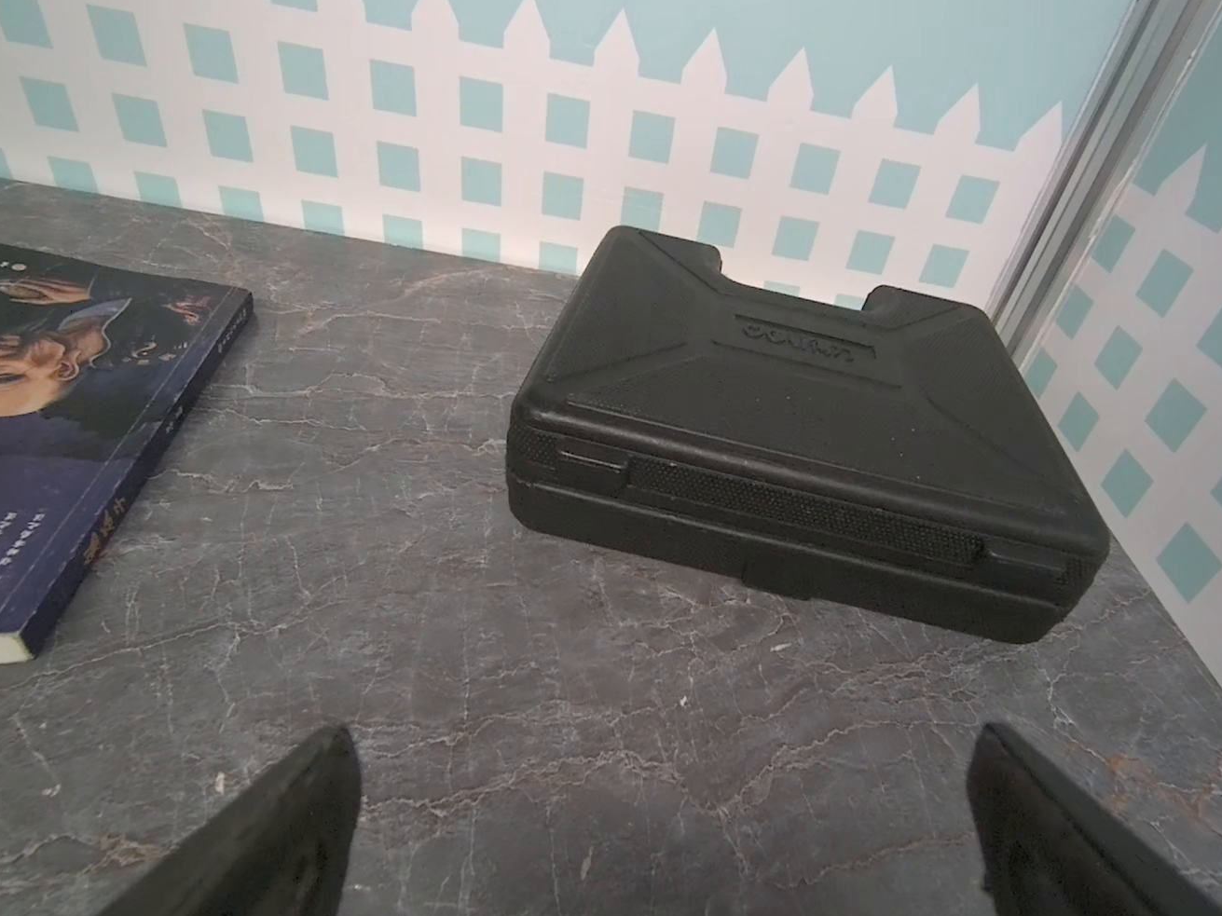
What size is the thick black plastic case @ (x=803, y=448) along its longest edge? About 22.5 cm, I think.
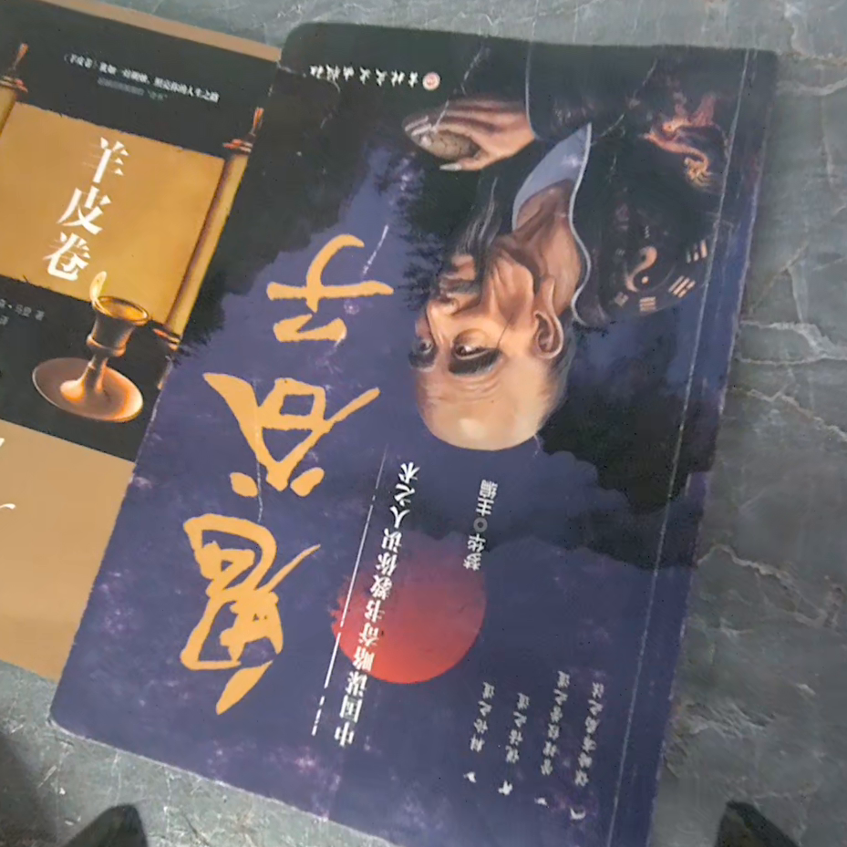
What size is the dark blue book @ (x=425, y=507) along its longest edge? About 21.2 cm, I think.
